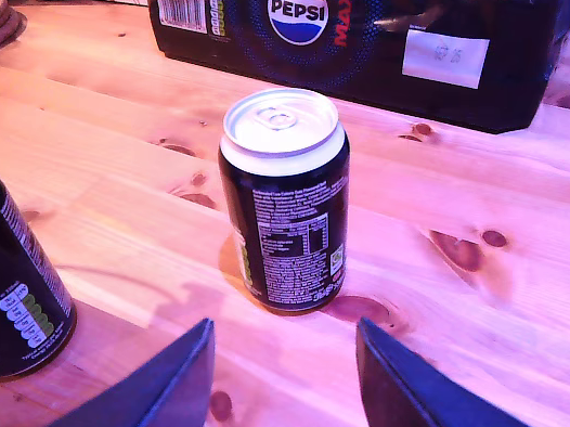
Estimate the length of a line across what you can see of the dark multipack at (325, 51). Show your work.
Physical span ≈ 38.1 cm
Edge pixels: (162, 51), (559, 51)
Apparent span = 559 − 162 = 397 px
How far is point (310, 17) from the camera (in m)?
0.42
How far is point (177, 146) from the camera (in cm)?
42.0
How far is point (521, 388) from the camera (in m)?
0.24
